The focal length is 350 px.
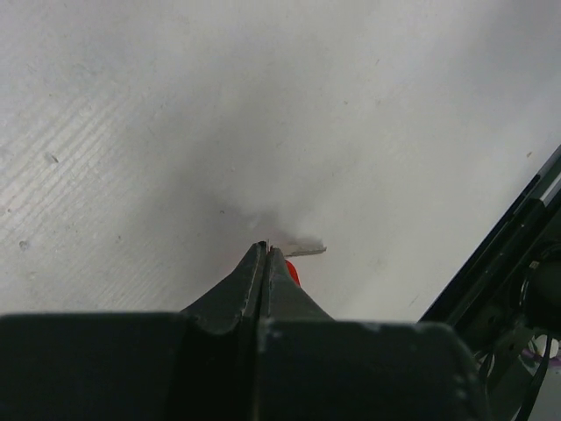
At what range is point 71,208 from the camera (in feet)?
0.481

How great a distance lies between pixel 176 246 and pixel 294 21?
123 mm

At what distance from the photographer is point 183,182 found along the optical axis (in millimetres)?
162

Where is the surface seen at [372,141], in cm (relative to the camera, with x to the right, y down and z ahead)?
(5.3, -4.1, 19.4)

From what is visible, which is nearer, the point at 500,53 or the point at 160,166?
the point at 160,166

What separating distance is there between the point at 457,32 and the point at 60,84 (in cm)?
21.1

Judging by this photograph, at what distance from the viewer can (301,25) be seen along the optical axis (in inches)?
6.61

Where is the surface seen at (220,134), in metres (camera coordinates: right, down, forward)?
(-0.028, -0.038, 0.164)

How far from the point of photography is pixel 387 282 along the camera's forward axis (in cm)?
21.8

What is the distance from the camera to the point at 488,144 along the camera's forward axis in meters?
0.228

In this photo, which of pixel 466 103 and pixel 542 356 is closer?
pixel 466 103

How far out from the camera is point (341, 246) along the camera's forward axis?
7.88 inches

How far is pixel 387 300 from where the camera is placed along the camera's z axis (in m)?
0.221

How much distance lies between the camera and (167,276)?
16.7 cm

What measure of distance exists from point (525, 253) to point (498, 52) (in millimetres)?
142

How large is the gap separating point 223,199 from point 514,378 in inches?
11.32

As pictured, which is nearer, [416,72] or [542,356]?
[416,72]
